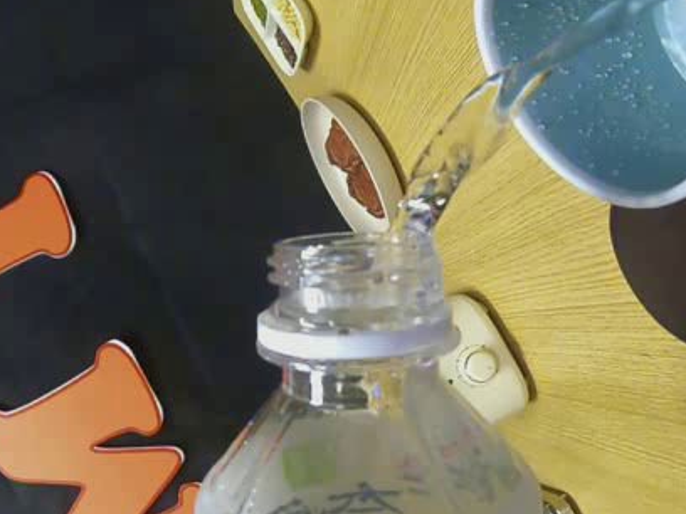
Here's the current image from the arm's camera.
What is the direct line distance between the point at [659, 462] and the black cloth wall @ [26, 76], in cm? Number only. 93.8
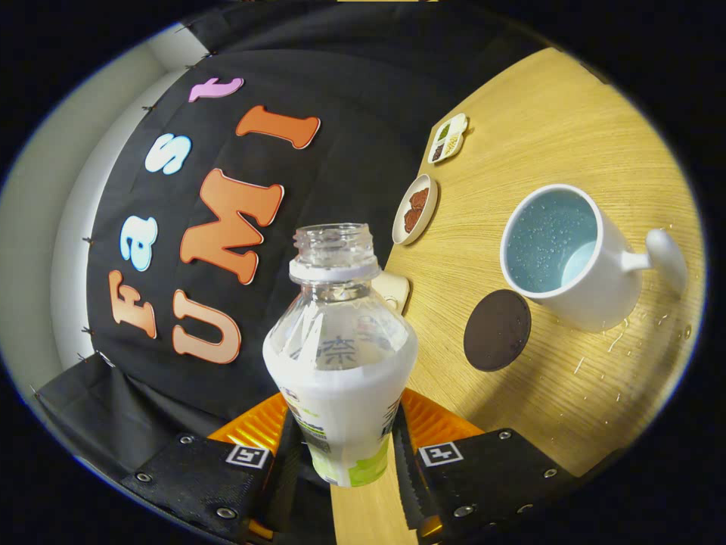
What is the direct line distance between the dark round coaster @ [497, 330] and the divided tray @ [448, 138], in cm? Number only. 48.0
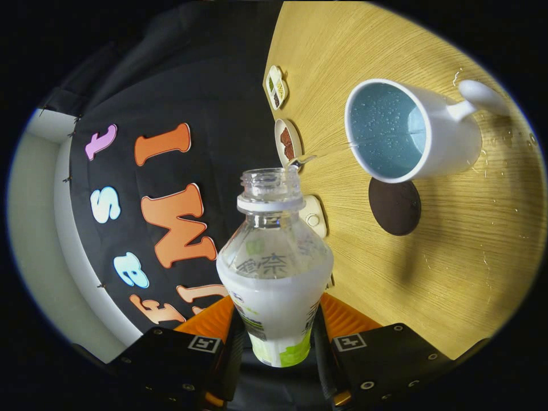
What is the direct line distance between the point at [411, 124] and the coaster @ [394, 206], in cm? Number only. 12.2
